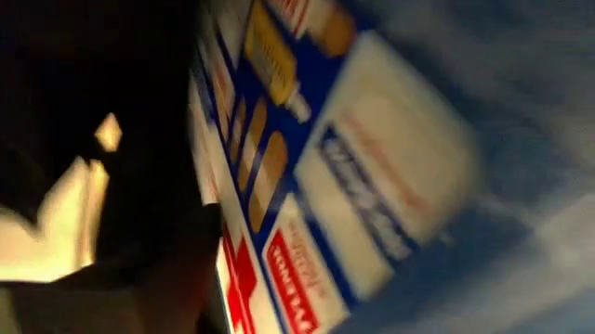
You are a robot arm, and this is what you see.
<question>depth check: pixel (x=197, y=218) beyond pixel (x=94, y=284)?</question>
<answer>yes</answer>
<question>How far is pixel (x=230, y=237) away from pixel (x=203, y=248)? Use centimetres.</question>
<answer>Between pixel (x=230, y=237) and pixel (x=203, y=248), the distance is 0.9 centimeters.</answer>
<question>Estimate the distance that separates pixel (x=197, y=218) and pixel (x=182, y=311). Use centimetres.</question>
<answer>The distance from pixel (x=197, y=218) to pixel (x=182, y=311) is 2.6 centimeters.</answer>
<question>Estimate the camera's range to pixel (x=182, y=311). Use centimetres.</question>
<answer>From where the picture was taken, pixel (x=182, y=311) is about 7.6 centimeters away.</answer>
